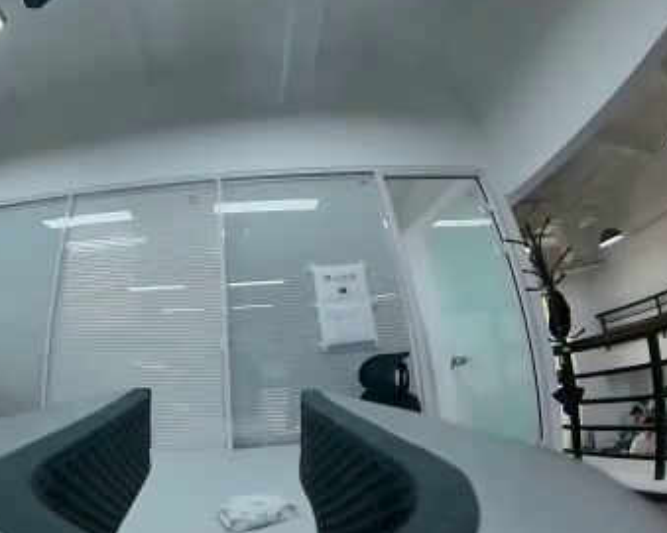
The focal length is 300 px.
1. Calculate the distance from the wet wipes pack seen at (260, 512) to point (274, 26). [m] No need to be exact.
Roughly 2.91m.
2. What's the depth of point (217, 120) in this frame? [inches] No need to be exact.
Roughly 78in from the viewpoint.
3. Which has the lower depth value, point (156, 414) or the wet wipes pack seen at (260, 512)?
I'd say the wet wipes pack seen at (260, 512).
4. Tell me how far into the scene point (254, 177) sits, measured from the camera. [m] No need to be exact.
Its depth is about 1.88m.
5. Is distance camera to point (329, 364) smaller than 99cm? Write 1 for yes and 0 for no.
0
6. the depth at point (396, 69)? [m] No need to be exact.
Approximately 2.63m.
